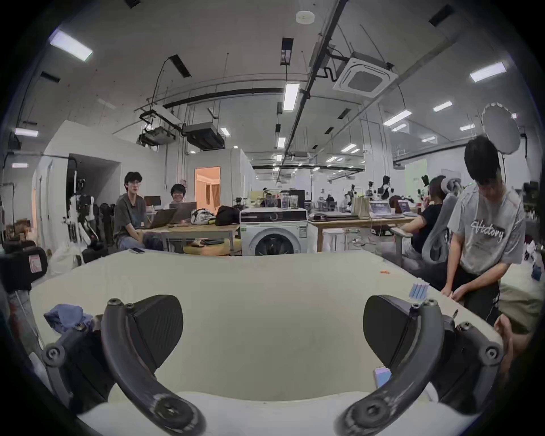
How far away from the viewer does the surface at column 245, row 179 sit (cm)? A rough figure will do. 700 centimeters
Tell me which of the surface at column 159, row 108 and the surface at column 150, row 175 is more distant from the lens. the surface at column 150, row 175
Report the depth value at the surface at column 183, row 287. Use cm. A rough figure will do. 61 centimeters
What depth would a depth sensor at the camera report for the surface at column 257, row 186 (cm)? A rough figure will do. 832 centimeters
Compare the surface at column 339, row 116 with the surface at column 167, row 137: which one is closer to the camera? the surface at column 167, row 137
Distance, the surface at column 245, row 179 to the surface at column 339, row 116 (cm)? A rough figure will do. 577 centimeters
